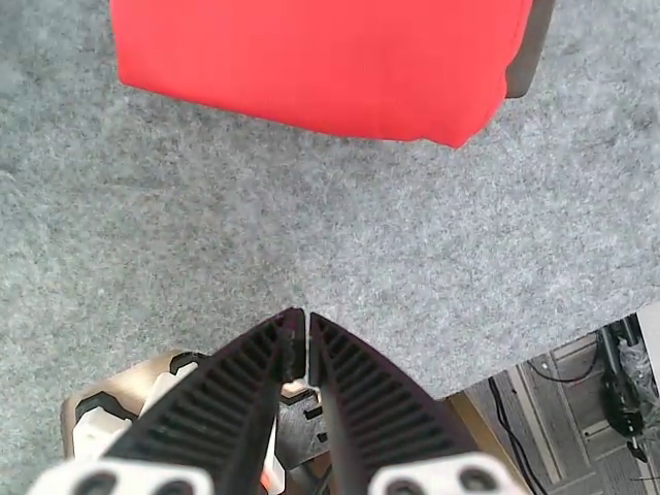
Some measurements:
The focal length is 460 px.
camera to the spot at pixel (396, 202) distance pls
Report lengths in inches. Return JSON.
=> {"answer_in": 9.2}
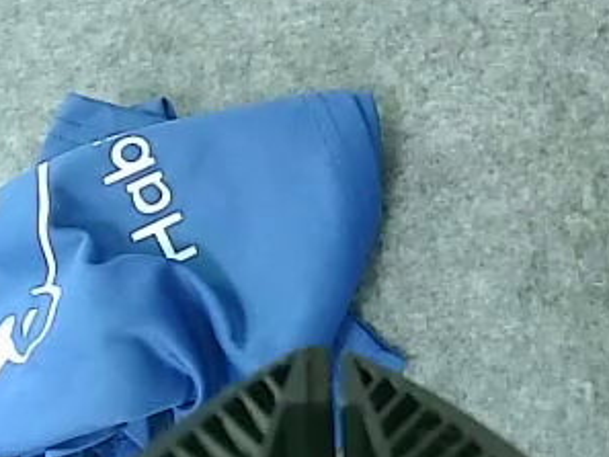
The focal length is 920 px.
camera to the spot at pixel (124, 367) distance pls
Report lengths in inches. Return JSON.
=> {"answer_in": 12.0}
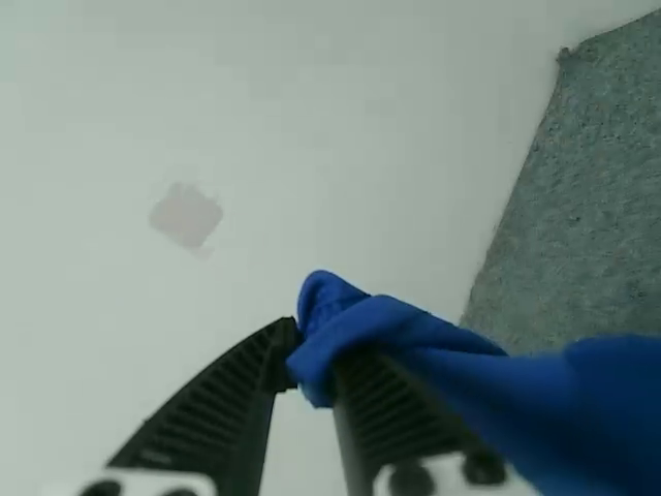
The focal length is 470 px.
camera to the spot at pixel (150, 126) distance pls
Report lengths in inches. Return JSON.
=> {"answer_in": 20.0}
